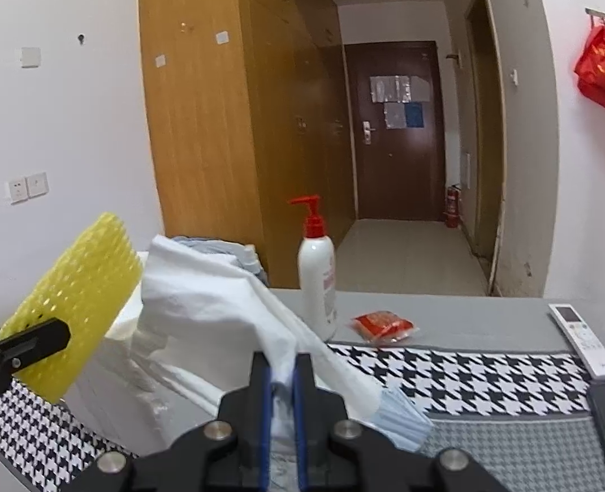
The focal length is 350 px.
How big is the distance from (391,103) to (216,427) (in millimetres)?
3874

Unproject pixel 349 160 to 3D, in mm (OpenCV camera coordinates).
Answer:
(514, -925, 3658)

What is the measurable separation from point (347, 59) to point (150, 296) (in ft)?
12.98

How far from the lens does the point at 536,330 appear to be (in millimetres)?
422

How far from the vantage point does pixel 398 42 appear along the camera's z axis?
126.06 inches

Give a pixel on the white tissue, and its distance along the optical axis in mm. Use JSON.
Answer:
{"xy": [223, 317], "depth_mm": 114}

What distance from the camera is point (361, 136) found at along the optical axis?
12.075ft

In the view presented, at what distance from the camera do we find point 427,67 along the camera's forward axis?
3208mm

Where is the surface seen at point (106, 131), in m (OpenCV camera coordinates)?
(-0.865, -0.530, 1.314)

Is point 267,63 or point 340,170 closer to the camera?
point 267,63

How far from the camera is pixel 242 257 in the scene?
152.6cm

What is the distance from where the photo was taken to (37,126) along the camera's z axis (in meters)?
0.97

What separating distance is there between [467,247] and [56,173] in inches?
119.34

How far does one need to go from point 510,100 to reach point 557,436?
5.956 feet

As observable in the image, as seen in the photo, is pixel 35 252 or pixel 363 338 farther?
pixel 35 252

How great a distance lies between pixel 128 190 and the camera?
1478mm

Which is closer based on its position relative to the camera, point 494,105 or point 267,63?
point 267,63

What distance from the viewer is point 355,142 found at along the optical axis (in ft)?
12.21
